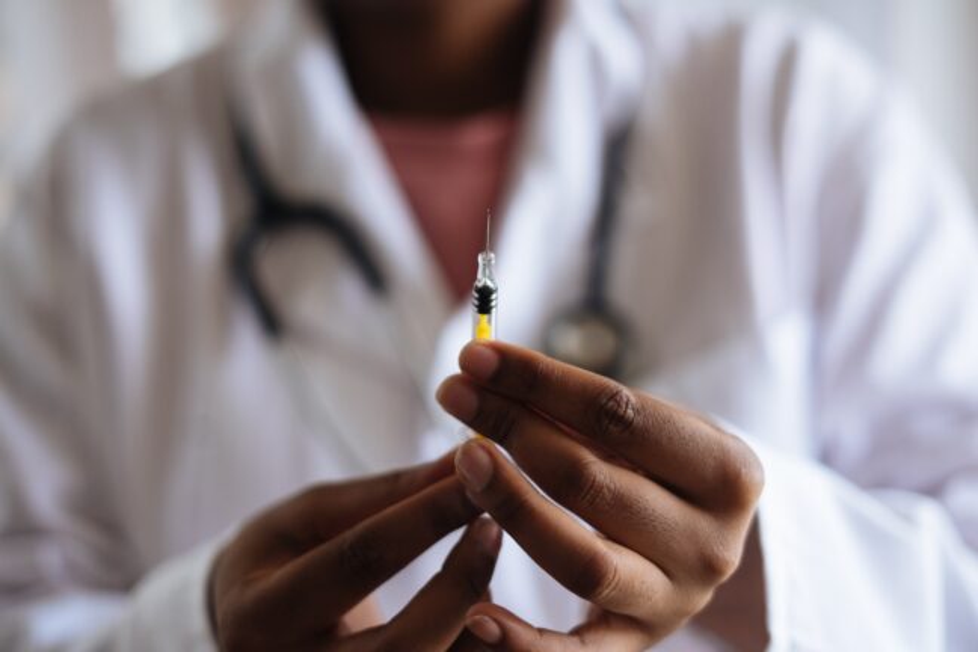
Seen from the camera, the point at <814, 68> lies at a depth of 0.77 metres.
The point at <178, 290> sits 0.77 metres from the camera.
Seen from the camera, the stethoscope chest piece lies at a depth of 0.72 metres.
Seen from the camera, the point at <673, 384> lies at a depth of 0.73 metres.
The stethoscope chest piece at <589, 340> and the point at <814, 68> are 0.21 metres apart.
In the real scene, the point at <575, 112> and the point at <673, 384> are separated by 0.16 metres, point to point.
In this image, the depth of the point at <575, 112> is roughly 0.77 metres.
